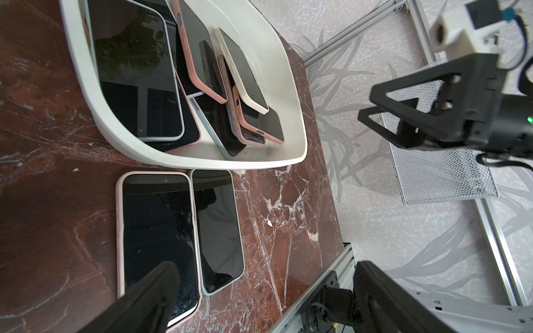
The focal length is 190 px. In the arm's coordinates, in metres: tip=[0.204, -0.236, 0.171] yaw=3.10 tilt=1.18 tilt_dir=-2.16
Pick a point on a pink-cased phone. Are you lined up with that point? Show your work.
Pink-cased phone: at (176, 10)
Spot straight below the gripper: (142, 266)
Offset right in the image ≈ -0.045 m (as if seen from straight overhead; perspective puts the point's pixel right of the landing spot)
Offset up in the image ≈ 0.300 m
Image right, in the arm's axes = (cos(yaw), sin(yaw)) = (cos(3.10), sin(3.10)) = (-0.999, 0.042)
Image up, in the arm's axes = (-sin(yaw), cos(yaw)) = (-0.042, -0.999)
Move = offset right · image right + offset up · image up = -0.045 · (-0.999, 0.042) + 0.300 · (-0.042, -0.999) = (0.032, -0.302) m
Target = tip + move = (0.204, -0.236) + (0.032, -0.302) = (0.236, -0.538) m
Distance to move = √(0.032² + (-0.302)²) = 0.304 m
Lined up (within 0.02 m)? 0.304 ≥ 0.02, so no
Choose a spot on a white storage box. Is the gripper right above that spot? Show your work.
White storage box: at (234, 15)
Spot straight below the gripper: (142, 266)
Offset right in the image ≈ 0.037 m
Offset up in the image ≈ 0.386 m
Image right, in the arm's axes = (cos(yaw), sin(yaw)) = (cos(3.10), sin(3.10)) = (-0.999, 0.042)
Image up, in the arm's axes = (-sin(yaw), cos(yaw)) = (-0.042, -0.999)
Move = offset right · image right + offset up · image up = 0.037 · (-0.999, 0.042) + 0.386 · (-0.042, -0.999) = (-0.053, -0.384) m
Target = tip + move = (0.204, -0.236) + (-0.053, -0.384) = (0.151, -0.620) m
Distance to move = √((-0.053)² + (-0.384)²) = 0.388 m
Lined up (within 0.02 m)? 0.388 ≥ 0.02, so no
